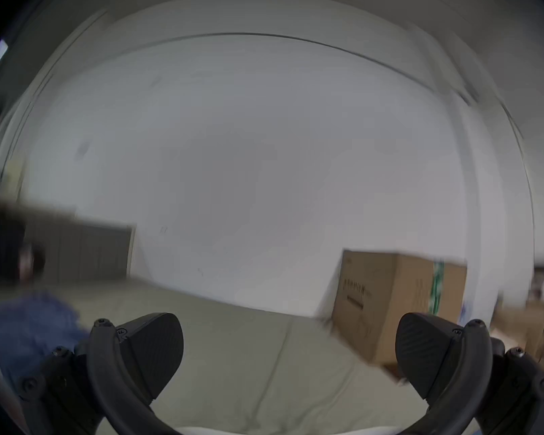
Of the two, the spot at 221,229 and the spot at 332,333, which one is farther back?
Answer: spot at 221,229
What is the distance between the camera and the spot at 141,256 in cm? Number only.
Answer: 118
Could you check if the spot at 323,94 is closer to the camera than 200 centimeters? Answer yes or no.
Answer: Yes
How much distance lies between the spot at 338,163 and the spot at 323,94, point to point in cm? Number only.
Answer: 72
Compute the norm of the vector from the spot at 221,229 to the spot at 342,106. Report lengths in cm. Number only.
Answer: 144
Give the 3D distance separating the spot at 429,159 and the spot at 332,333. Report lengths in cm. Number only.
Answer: 179
